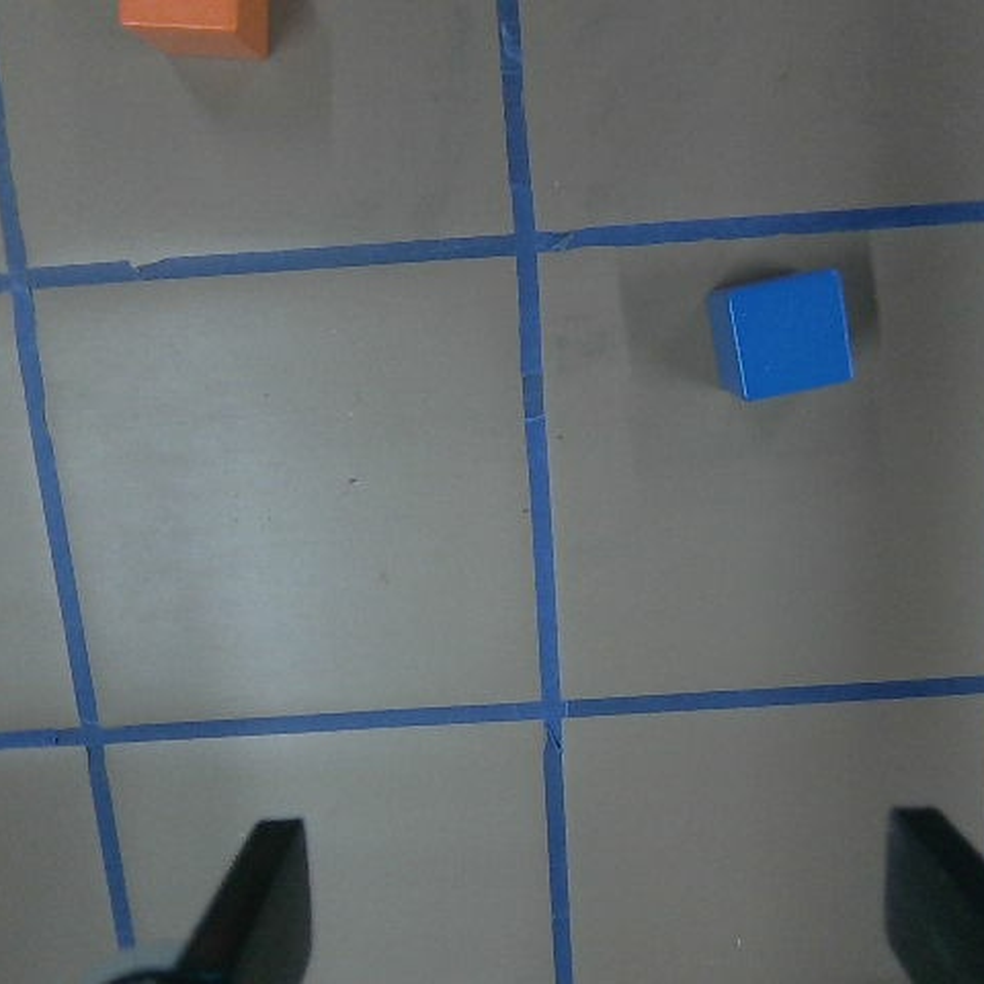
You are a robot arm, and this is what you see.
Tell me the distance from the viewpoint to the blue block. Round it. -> ~16 inches
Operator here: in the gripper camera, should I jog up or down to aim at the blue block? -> up
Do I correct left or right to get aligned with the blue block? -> right
